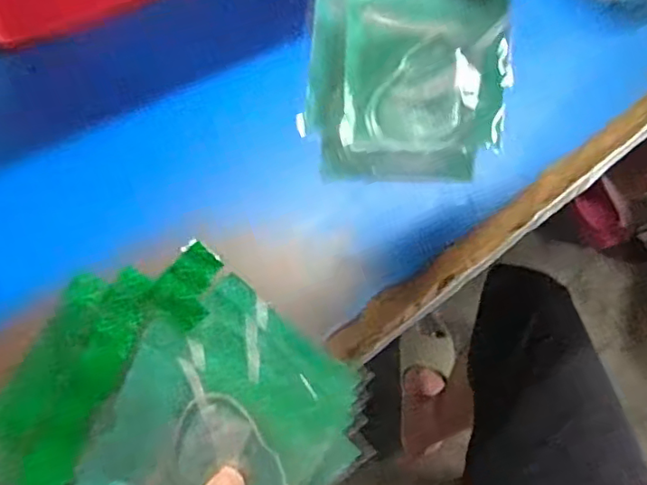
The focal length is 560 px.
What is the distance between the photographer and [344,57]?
0.31 meters

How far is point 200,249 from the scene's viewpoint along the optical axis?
1.093ft

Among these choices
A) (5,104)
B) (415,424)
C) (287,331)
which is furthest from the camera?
(415,424)

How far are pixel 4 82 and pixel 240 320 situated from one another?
40.7 cm

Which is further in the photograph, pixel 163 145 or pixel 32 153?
pixel 163 145

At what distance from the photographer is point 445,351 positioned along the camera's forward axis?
1106 mm

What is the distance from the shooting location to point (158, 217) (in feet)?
2.12

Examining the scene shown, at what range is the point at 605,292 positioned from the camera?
1.10 metres

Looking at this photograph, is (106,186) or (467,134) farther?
(106,186)

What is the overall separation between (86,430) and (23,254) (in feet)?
0.97

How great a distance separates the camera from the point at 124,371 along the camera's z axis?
0.31m

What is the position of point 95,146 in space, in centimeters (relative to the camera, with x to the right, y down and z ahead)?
(-23.2, -10.2, 61.4)

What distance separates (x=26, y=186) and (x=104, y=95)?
12.6 centimetres

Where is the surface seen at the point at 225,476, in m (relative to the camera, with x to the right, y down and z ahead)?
(-0.048, 0.118, 0.312)

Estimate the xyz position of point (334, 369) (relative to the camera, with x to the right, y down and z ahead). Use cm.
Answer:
(0.8, 7.5, 34.7)

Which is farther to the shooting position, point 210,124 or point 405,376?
point 405,376

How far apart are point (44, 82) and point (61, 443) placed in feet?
1.31

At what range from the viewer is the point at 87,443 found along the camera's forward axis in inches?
12.63

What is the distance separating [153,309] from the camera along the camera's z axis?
0.30 meters

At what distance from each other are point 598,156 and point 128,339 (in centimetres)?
40.5

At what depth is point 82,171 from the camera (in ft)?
1.99

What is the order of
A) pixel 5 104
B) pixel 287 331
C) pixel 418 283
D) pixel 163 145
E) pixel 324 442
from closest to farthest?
pixel 324 442 < pixel 287 331 < pixel 418 283 < pixel 5 104 < pixel 163 145

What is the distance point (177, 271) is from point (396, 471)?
2.847ft
